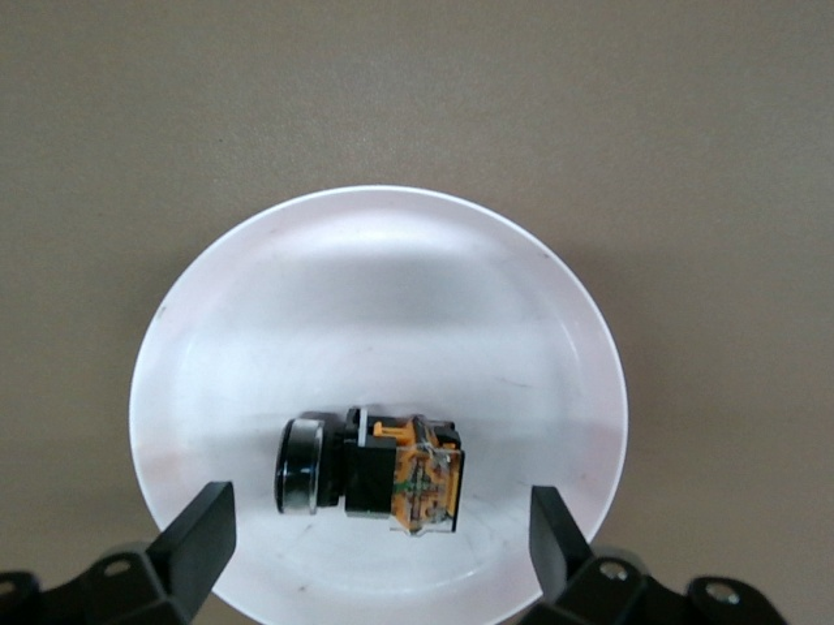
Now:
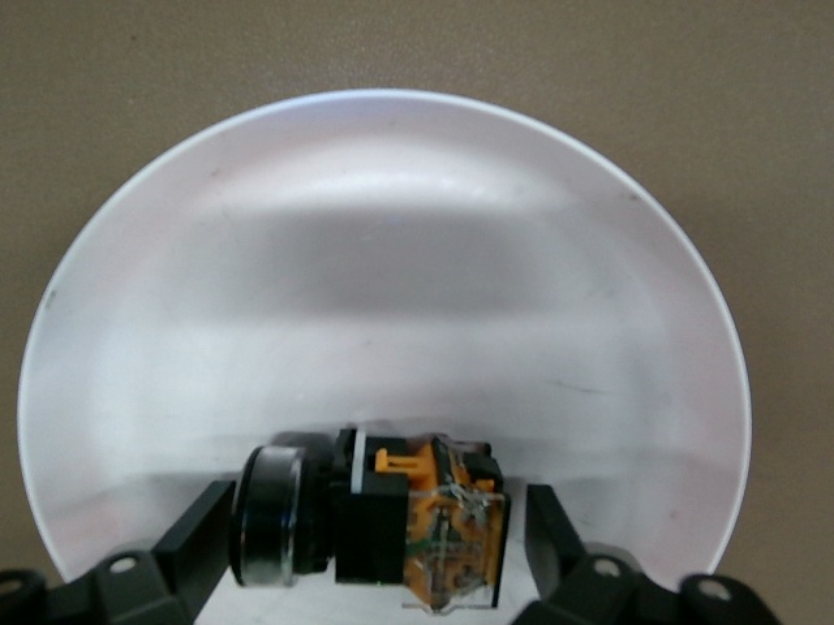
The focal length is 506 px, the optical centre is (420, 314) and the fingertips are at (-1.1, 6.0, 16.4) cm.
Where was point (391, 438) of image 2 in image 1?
[384, 417]
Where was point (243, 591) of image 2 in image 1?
[282, 517]
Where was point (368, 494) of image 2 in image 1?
[369, 447]
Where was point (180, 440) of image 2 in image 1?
[232, 416]
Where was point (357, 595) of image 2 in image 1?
[360, 522]
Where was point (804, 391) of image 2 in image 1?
[675, 389]
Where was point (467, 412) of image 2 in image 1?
[438, 399]
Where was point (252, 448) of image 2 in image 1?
[286, 421]
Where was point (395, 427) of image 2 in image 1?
[387, 410]
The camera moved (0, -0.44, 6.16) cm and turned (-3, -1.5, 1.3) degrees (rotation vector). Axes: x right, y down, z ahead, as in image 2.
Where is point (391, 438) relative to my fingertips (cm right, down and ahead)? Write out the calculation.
In image 1: (384, 417)
Lens distortion: small
Without the rotation = (384, 417) rotated by (3, 1.5, -1.3) degrees = (400, 390)
Disparity in y = 390 − 438 = -48 px
Pixels from centre = 390 − 314 = 76 px
Depth = (focal length × move down − pixels from centre × move ahead) ÷ disparity = (506 × (-0.44) − 76 × 6.16) ÷ (-48) = (-222.64 − 468.16) ÷ (-48) = -690.8 ÷ (-48) = 14.4 cm
Right of the camera = (x − centre x) × depth ÷ focal length = (391 − 420) × 14.4 ÷ 506 = -0.8 cm
Down from the camera = (y − centre y) × depth ÷ focal length = (438 − 314) × 14.4 ÷ 506 = 3.5 cm
From the fingertips = (right, down, depth) − fingertips = (-0.8, 3.5, 14.4) − (-1.1, 6.0, 16.4) = (0.3, -2.5, -2.0) cm
Between the fingers? no
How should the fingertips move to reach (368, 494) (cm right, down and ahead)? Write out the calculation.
In image 1: (369, 447)
Lens distortion: small
Without the rotation = (369, 447) rotated by (3, 1.5, -1.3) degrees = (386, 420)
Disparity in y = 420 − 494 = -74 px
Pixels from centre = 420 − 314 = 106 px
Depth = (focal length × move down − pixels from centre × move ahead) ÷ disparity = (506 × (-0.44) − 106 × 6.16) ÷ (-74) = (-222.64 − 652.96) ÷ (-74) = -875.6 ÷ (-74) = 11.8 cm
Right of the camera = (x − centre x) × depth ÷ focal length = (368 − 420) × 11.8 ÷ 506 = -1.2 cm
Down from the camera = (y − centre y) × depth ÷ focal length = (494 − 314) × 11.8 ÷ 506 = 4.2 cm
From the fingertips = (right, down, depth) − fingertips = (-1.2, 4.2, 11.8) − (-1.1, 6.0, 16.4) = (-0.1, -1.8, -4.6) cm
Between the fingers? no
